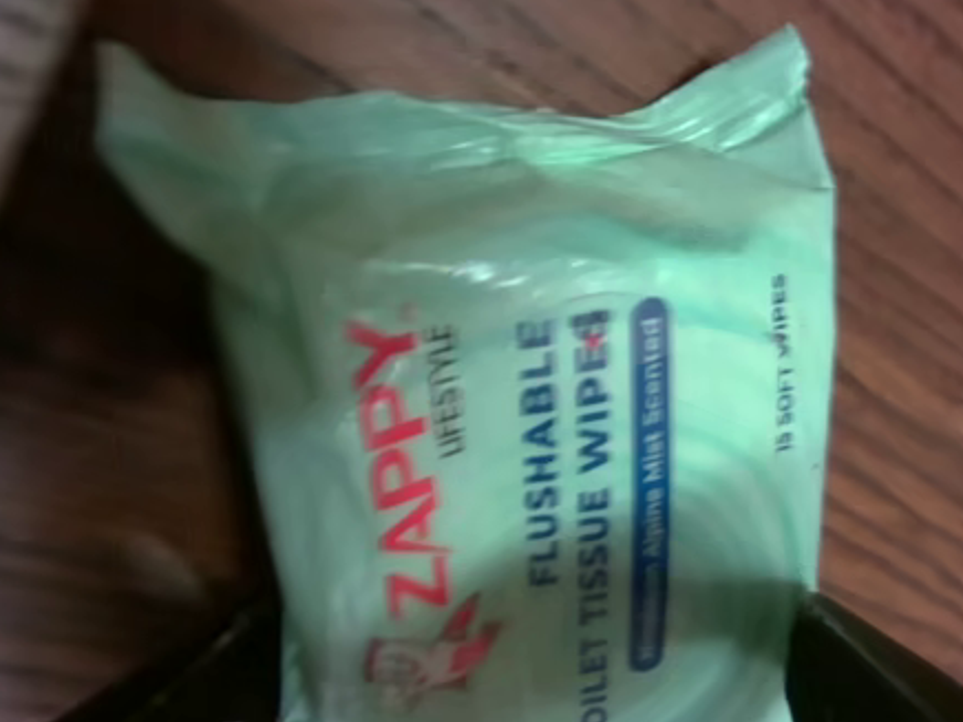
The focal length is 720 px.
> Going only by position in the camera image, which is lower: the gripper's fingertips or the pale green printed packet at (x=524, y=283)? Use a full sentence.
The gripper's fingertips are lower in the camera image.
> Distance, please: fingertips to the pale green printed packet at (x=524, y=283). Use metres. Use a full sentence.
Distance from the claw tips to the pale green printed packet at (x=524, y=283) is estimated at 0.050 metres.
